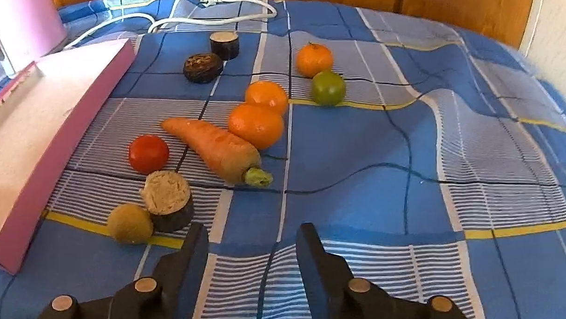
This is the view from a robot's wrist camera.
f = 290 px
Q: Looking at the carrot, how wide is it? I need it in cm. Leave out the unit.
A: 2.7
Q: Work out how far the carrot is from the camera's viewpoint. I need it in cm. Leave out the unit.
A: 18.4
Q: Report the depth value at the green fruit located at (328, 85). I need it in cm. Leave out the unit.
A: 24.6
